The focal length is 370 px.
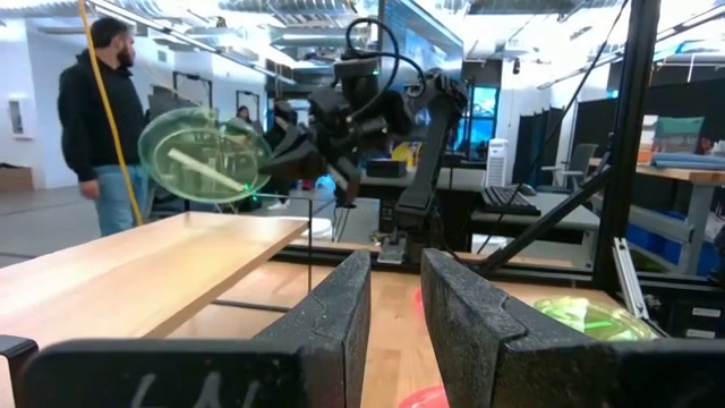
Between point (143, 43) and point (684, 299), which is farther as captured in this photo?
point (143, 43)

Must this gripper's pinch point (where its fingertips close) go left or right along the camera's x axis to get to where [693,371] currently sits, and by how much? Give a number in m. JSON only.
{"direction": "right", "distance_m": 0.021}

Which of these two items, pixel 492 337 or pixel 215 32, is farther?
pixel 215 32

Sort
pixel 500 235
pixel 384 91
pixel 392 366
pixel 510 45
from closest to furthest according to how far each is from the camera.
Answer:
pixel 392 366
pixel 384 91
pixel 500 235
pixel 510 45

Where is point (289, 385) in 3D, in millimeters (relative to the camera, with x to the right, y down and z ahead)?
(-7, 17, 35)

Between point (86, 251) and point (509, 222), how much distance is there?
0.93m

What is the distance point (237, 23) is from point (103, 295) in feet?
17.51

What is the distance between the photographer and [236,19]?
474.0cm

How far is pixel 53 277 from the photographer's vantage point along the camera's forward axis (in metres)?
0.30

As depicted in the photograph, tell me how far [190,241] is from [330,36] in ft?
16.54

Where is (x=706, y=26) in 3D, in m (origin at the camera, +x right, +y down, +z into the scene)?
(3.741, -1.986, 3.997)

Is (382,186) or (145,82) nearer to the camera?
(382,186)

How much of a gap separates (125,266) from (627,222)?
0.79 m

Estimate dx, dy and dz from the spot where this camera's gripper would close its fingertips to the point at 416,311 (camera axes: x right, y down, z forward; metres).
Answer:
(0.071, 0.146, 0.477)

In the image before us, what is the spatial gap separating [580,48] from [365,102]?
5.07 meters

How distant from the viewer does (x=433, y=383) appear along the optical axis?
1.347 feet

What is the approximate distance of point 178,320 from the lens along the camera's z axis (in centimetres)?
24.5

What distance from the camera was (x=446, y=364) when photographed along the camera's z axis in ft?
0.28

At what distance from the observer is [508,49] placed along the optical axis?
4.54 metres

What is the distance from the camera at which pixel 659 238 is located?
7.625 feet

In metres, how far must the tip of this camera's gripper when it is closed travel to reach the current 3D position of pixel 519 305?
0.04

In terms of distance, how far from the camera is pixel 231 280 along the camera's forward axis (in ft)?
1.05

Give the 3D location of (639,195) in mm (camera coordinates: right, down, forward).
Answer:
(1959, -87, 2595)

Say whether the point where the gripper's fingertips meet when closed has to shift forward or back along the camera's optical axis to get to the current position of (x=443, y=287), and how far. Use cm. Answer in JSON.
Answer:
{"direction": "back", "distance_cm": 2.6}

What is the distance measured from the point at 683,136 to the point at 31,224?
18.865 feet

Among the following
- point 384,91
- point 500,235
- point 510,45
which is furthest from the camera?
point 510,45

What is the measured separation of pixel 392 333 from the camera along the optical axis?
1.695ft
